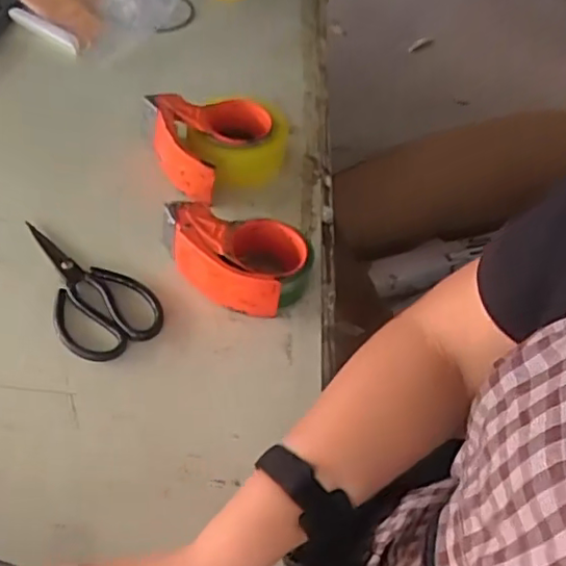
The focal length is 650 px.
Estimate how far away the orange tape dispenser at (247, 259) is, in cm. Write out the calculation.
Edges: (165, 237), (310, 268)
True size ≈ 15.3 cm
Size in pixels = sqrt((310 - 165)^2 + (268 - 237)^2) = 148 px
Distance = focal length * true size / size in pixels = 650 * 15.3 / 148 = 67.2 cm
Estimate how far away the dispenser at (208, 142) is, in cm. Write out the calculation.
Edges: (152, 143), (288, 143)
True size ≈ 16.6 cm
Size in pixels = 288 - 152 = 136 px
Distance = focal length * true size / size in pixels = 650 * 16.6 / 136 = 79.3 cm
